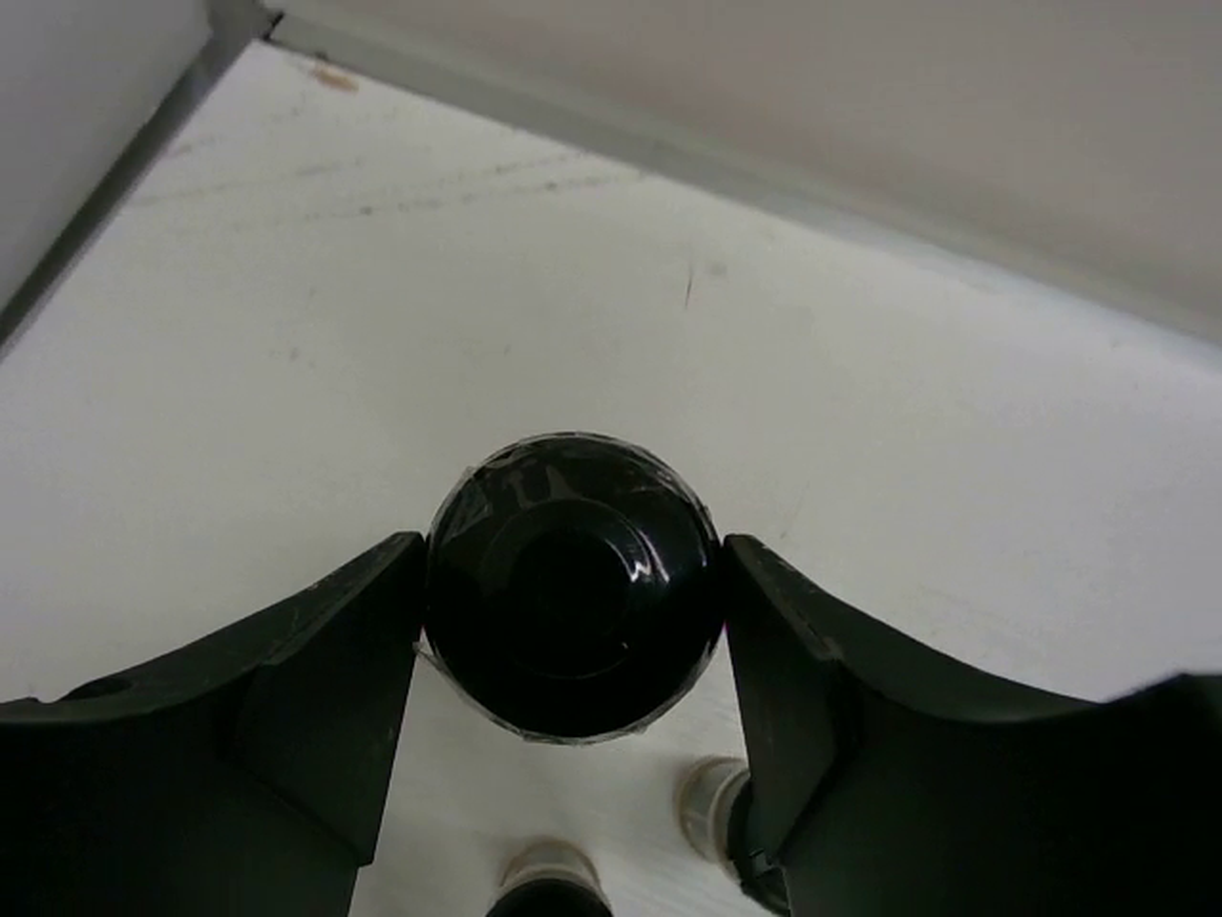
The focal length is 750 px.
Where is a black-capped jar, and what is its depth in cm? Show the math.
Pixel: (573, 608)
Endpoints: (572, 432), (572, 744)
Apparent size = 744 - 432 = 312 px
Actual size ~ 5.6 cm
Distance = focal length * actual size / apparent size = 750 * 5.6 / 312 = 13.5 cm
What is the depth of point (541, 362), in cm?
36.7
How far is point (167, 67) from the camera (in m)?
0.431
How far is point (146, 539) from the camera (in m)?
0.327
